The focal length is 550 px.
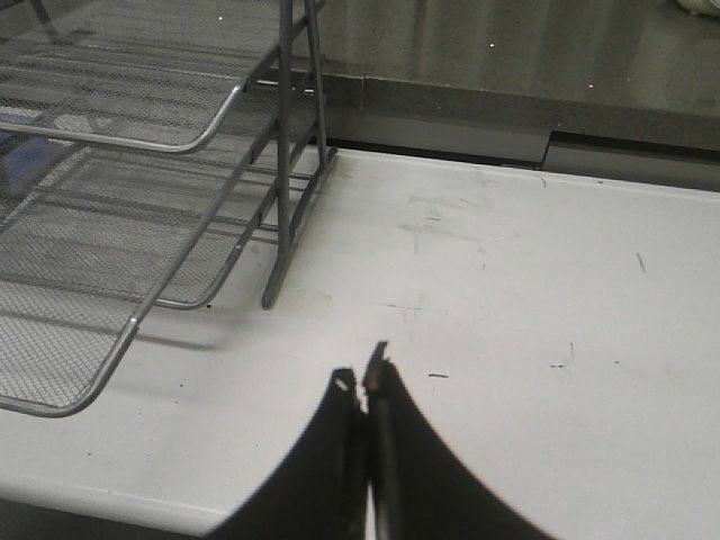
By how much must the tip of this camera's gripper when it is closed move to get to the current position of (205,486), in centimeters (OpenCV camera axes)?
(-9.7, 11.1, 23.1)

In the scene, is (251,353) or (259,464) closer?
(259,464)

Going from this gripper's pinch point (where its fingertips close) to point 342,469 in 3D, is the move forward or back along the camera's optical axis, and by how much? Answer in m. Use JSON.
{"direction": "back", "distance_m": 0.040}

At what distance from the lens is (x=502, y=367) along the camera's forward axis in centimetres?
43.3

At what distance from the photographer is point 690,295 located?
50.9 cm

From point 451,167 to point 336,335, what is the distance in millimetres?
308

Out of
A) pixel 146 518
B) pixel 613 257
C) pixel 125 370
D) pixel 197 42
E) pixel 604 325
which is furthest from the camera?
pixel 613 257

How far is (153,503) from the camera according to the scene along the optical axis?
1.114 feet

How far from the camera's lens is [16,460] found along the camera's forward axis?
1.162ft

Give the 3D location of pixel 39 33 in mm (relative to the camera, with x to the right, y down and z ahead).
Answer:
(-289, -204, 509)

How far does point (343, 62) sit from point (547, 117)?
0.243m

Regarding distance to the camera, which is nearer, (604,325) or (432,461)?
(432,461)

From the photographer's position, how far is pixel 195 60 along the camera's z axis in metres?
0.474

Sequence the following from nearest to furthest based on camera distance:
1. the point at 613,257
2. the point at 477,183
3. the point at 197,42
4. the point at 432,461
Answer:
the point at 432,461 → the point at 197,42 → the point at 613,257 → the point at 477,183

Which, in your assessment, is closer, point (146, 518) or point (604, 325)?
point (146, 518)

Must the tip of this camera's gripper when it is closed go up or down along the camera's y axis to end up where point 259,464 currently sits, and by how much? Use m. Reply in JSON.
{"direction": "down", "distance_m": 0.102}

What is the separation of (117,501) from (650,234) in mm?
539

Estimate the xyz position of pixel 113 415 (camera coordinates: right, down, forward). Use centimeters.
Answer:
(-16.7, 10.9, 38.3)

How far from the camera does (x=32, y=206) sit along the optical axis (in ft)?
1.809

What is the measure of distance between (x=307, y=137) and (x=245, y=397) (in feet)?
1.001

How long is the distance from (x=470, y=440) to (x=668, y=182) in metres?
0.452

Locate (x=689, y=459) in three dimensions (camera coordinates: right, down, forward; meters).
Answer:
(0.225, 0.137, 0.377)

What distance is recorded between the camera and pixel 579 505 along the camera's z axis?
1.146ft

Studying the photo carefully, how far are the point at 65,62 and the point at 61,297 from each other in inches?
7.67

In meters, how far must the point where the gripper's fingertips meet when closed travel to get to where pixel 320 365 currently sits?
0.316

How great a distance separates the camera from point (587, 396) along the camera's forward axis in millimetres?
415

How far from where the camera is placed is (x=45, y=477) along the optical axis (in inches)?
13.64
